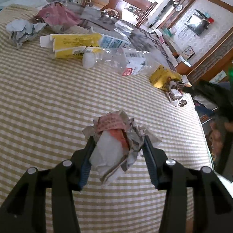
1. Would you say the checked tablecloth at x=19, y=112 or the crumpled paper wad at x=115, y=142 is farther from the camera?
The checked tablecloth.
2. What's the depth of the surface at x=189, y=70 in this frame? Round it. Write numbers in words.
Ninety-two inches.
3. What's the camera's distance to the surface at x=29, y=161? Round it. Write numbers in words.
Five inches.
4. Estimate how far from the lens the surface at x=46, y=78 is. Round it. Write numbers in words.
Seven inches.
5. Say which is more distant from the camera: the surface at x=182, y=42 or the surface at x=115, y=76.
The surface at x=182, y=42.
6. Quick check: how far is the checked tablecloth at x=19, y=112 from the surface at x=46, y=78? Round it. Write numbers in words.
Three inches.
